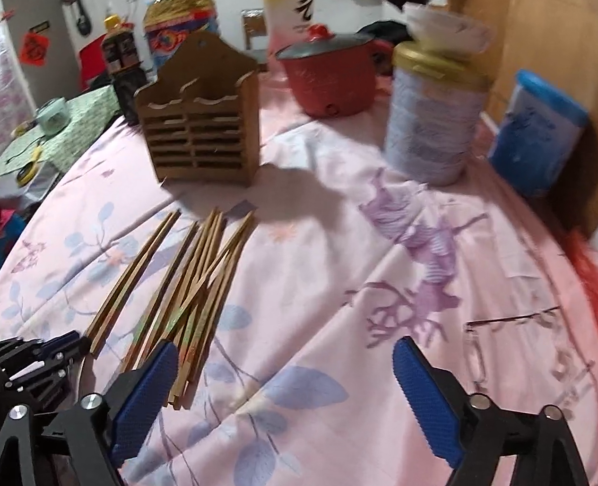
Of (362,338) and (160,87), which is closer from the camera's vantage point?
(362,338)

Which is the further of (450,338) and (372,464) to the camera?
(450,338)

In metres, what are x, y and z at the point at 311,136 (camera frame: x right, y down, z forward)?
(0.021, -0.168, 0.438)

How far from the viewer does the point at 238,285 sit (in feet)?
0.89

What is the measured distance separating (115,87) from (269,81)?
13.39 inches

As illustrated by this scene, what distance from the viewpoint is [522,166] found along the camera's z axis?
326 millimetres

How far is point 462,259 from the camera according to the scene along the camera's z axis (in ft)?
0.90

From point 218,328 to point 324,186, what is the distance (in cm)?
21.5

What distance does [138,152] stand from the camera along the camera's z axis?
0.45 meters

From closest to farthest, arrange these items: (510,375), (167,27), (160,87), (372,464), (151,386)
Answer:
(151,386), (372,464), (510,375), (160,87), (167,27)

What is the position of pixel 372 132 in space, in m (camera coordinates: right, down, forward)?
(0.120, -0.182, 0.442)

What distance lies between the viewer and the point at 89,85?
187.5cm

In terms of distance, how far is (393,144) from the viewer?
0.37m

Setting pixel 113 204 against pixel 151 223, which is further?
pixel 113 204

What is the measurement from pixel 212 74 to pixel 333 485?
438 millimetres

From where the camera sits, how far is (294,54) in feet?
1.28

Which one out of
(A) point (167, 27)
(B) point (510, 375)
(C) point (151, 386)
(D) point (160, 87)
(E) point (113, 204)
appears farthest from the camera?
(A) point (167, 27)

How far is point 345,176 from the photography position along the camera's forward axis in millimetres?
376

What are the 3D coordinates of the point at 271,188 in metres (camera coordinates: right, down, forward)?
(-0.034, -0.069, 0.361)

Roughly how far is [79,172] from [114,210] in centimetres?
19.3

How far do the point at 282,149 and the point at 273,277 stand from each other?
218mm

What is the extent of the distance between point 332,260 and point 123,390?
236mm

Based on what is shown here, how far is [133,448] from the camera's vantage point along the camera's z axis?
6.0 cm
